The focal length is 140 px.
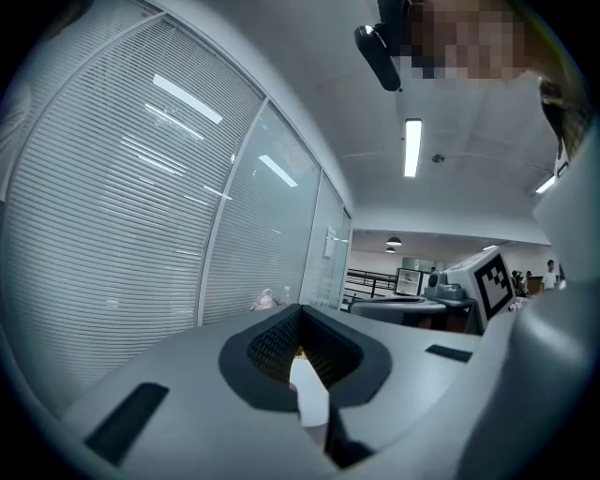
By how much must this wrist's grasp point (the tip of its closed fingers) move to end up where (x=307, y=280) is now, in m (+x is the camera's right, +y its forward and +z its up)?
(0.060, 1.521, -0.459)

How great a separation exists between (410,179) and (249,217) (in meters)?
3.958

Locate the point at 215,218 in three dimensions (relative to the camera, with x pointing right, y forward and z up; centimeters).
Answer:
(-47.3, 70.3, 10.3)

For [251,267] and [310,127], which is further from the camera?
[310,127]

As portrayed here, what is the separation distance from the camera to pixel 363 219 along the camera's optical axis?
10.961 feet

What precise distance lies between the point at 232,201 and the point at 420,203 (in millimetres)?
3878

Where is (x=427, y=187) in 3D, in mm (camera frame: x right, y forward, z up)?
(3137, 2733, 1244)

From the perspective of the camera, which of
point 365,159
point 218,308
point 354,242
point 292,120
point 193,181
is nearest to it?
point 193,181

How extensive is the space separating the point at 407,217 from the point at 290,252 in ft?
10.145

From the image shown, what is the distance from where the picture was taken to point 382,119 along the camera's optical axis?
1.710 m

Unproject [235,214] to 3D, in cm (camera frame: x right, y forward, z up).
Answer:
(-40.1, 81.4, 14.4)

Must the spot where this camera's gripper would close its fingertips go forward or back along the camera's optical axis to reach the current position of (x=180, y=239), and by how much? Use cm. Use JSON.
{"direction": "forward", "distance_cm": 45.1}

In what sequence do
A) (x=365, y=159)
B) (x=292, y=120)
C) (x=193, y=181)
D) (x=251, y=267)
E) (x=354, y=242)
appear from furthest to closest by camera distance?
(x=354, y=242) → (x=365, y=159) → (x=292, y=120) → (x=251, y=267) → (x=193, y=181)

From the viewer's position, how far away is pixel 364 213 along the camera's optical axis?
3.366m

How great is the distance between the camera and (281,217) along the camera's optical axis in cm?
116.9

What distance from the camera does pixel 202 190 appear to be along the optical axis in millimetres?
629

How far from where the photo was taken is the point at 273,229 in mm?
1100

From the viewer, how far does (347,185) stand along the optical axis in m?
2.745

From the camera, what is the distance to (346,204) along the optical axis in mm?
2763

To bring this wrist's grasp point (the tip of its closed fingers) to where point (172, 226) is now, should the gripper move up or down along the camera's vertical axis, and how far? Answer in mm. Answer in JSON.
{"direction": "up", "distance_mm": 106}

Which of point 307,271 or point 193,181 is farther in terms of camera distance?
point 307,271

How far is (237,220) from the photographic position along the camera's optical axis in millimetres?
830

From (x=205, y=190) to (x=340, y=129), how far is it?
2.600m

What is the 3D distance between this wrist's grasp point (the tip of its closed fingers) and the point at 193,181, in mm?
791

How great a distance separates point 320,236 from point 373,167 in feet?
8.074

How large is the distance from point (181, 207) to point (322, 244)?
1656mm

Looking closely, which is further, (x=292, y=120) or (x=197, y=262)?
(x=292, y=120)
